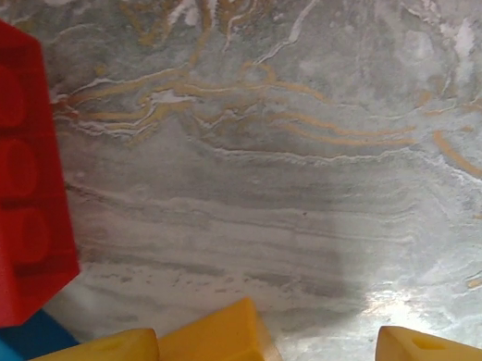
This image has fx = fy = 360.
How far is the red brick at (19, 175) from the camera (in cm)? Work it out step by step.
Physical span ≈ 6.7 cm
Edge pixels: (19, 31), (19, 324)
Span in the image = 324 − 31 = 293 px
Distance from the camera = focal length × physical span ÷ span in the image = 360 × 6.7 ÷ 293 = 8.2 cm
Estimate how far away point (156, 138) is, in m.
0.100
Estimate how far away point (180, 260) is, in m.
0.107
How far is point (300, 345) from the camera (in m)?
0.115
